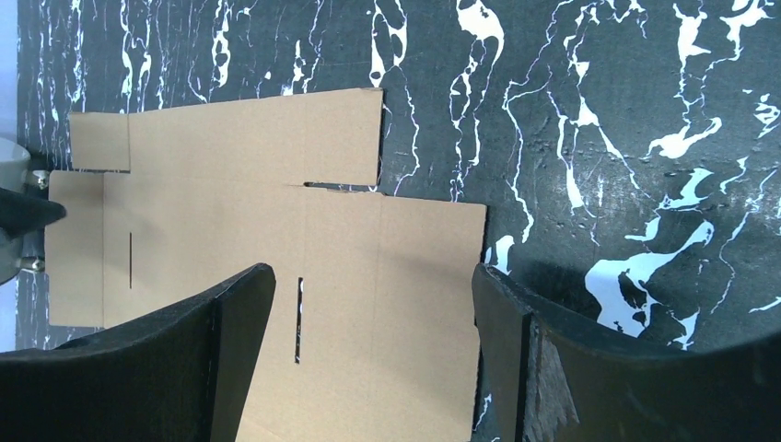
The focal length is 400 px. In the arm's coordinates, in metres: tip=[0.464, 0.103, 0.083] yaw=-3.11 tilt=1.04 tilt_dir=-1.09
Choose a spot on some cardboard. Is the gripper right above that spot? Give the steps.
Cardboard: pixel (210, 211)
Going straight down, the gripper lands at: (449, 260)
Gap right in the picture ≈ -0.214 m
Gap up in the picture ≈ 0.033 m
Picture right, in the arm's axes = (cos(yaw), sin(yaw)) = (cos(-3.11), sin(-3.11)) = (-1.000, -0.032)
Picture up, in the arm's axes = (-sin(yaw), cos(yaw)) = (0.032, -1.000)
Move = gap right · picture right + gap up · picture up = -0.214 · (-1.000, -0.032) + 0.033 · (0.032, -1.000) = (0.215, -0.026) m
Goal = tip + move = (0.464, 0.103) + (0.215, -0.026) = (0.679, 0.077) m
Length of the move = √(0.215² + (-0.026)²) = 0.217 m
Lined up (within 0.02 m)? 0.217 ≥ 0.02, so no
